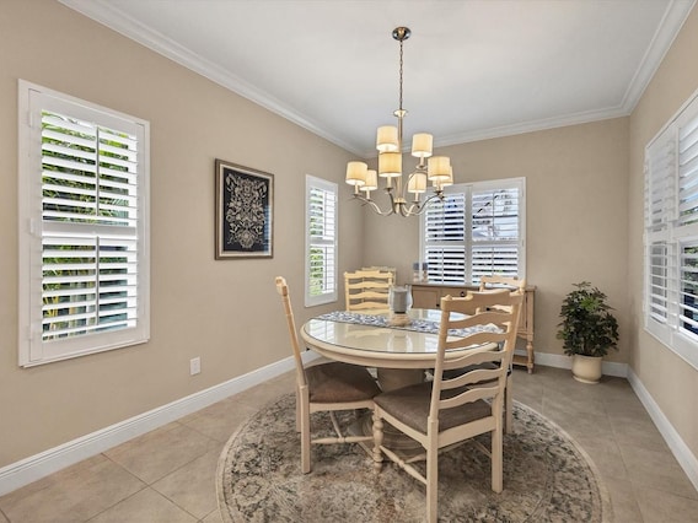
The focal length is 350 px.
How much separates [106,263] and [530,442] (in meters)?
2.98

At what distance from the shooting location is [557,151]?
149 inches

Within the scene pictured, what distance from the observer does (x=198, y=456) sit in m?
2.21

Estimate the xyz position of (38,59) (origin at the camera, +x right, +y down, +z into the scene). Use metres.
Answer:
(-1.70, -1.11, 2.01)

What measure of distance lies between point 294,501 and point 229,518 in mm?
305

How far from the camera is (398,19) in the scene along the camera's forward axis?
2.21 metres

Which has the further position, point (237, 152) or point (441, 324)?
point (237, 152)

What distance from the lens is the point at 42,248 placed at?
2.01 m

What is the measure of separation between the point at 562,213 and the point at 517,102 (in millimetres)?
1300

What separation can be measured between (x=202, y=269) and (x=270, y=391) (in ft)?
4.12

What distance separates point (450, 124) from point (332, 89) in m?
1.54

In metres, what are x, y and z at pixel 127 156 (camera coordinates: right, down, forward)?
(-1.47, -0.70, 2.40)

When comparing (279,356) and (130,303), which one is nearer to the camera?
(130,303)

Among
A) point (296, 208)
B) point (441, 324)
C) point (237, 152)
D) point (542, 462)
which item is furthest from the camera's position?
point (296, 208)

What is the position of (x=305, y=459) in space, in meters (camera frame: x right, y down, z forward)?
(-0.24, 1.12, 1.98)

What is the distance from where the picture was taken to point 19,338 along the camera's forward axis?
1948 millimetres

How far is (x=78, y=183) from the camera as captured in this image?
2.16m

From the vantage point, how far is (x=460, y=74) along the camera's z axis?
2880 millimetres

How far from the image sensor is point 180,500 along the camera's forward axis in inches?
71.4

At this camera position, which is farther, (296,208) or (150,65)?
(296,208)

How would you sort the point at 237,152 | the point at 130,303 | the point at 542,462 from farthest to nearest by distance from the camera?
the point at 237,152 → the point at 130,303 → the point at 542,462

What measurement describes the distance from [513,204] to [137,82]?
375 cm

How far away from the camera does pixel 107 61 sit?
90.4 inches
